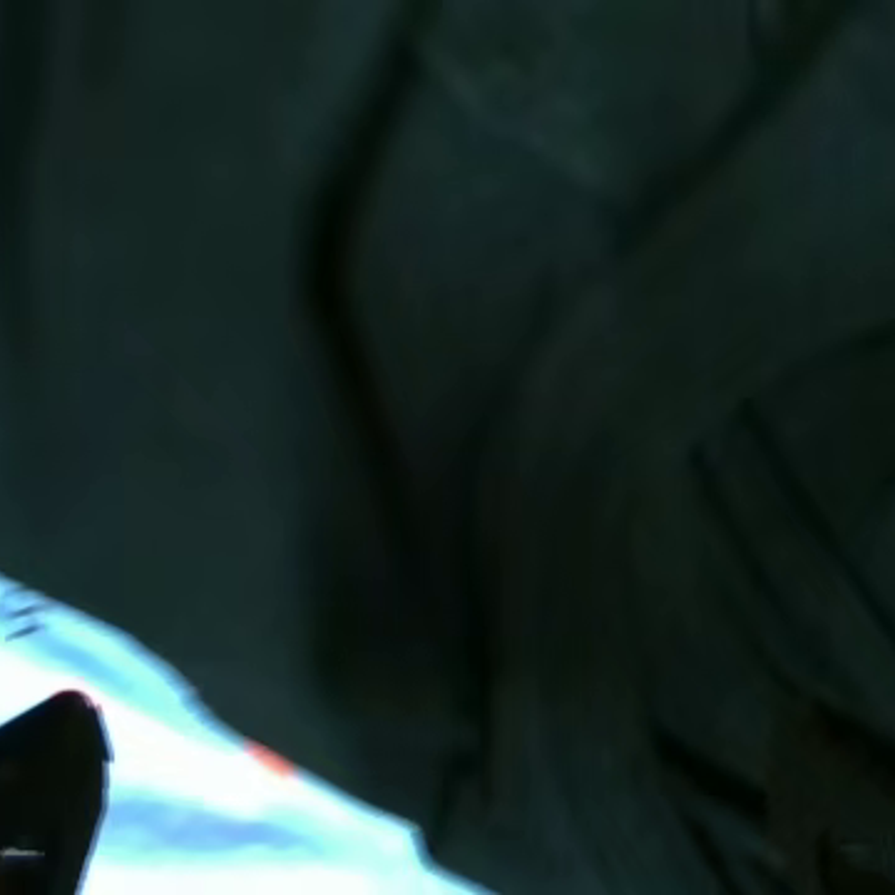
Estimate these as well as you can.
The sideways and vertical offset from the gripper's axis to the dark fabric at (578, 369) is 2.8 cm to the right and 1.8 cm up.
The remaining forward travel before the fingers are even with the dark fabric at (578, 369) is 8.0 cm.
